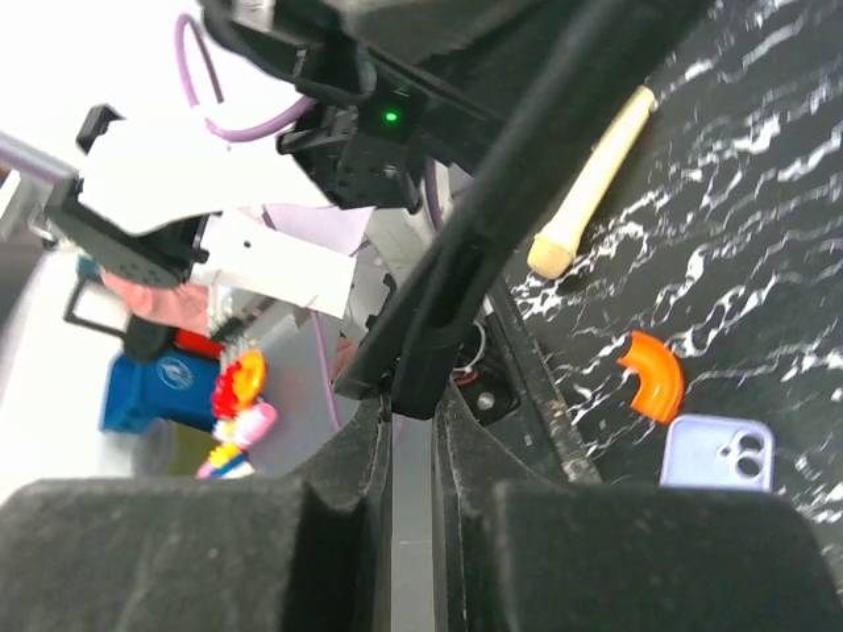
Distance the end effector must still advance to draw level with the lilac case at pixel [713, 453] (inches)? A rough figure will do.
4 inches.
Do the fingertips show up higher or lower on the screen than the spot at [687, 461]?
Higher.
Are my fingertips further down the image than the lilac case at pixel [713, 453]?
No.
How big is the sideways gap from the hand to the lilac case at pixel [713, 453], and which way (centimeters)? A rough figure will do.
Right by 24 centimeters.
